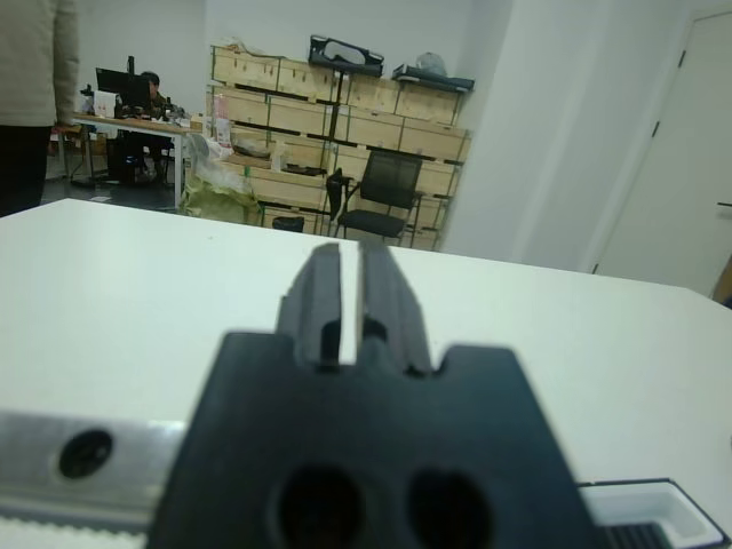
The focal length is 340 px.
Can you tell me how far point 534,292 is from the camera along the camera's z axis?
1.995ft

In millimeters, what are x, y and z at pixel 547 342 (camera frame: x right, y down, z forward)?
(258, 85, 433)

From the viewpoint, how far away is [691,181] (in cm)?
196.4

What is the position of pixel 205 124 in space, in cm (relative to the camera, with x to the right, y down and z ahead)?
(-112.5, -121.9, 269.9)

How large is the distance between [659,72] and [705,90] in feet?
1.28

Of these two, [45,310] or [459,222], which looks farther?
[459,222]

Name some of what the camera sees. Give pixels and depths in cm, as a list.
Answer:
- box (662, 506): 21.3 cm

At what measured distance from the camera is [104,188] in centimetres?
305.8

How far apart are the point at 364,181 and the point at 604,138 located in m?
1.74

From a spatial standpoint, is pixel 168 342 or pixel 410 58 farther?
pixel 410 58

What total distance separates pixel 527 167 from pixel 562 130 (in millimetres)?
321

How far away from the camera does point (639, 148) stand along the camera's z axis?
238.7cm

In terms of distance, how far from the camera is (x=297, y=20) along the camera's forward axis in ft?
9.17

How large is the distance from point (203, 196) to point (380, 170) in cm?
124.9

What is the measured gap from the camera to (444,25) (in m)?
2.82

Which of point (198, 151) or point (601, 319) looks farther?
point (198, 151)

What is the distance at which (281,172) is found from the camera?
2605 millimetres

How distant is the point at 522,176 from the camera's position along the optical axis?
2.53 m
